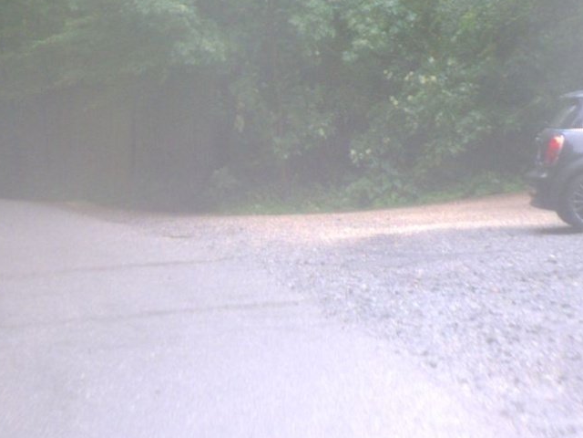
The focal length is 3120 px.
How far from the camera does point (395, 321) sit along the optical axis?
812 inches

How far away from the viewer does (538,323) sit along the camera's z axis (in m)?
19.9

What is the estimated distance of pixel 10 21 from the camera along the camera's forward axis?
186ft

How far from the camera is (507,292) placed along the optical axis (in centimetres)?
2302

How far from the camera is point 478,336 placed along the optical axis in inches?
749

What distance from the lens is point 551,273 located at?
985 inches

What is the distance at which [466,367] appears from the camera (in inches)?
660
